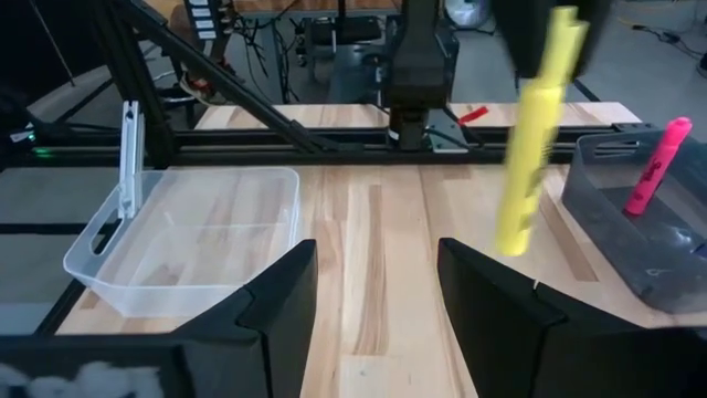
Query: Which is closer to the end-of-arm tool, the pink marker at (678, 127) or the yellow marker at (534, 133)?
Result: Of the pink marker at (678, 127) and the yellow marker at (534, 133), the one the claw is nearest to is the yellow marker.
